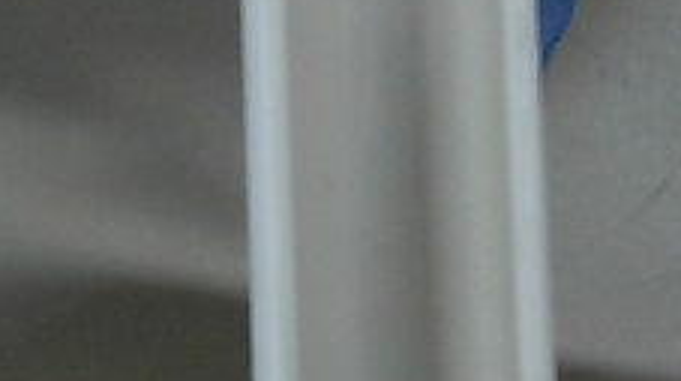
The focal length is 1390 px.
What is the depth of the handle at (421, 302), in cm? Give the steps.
True size ~ 3.1 cm
Edges: (254, 309), (545, 297)
Size in pixels = sqrt((545 - 254)**2 + (309 - 297)**2) = 291 px
Distance = focal length * true size / size in pixels = 1390 * 3.1 / 291 = 14.8 cm
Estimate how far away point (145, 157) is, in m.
0.268
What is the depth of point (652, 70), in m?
0.265
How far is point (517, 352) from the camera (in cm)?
14.5
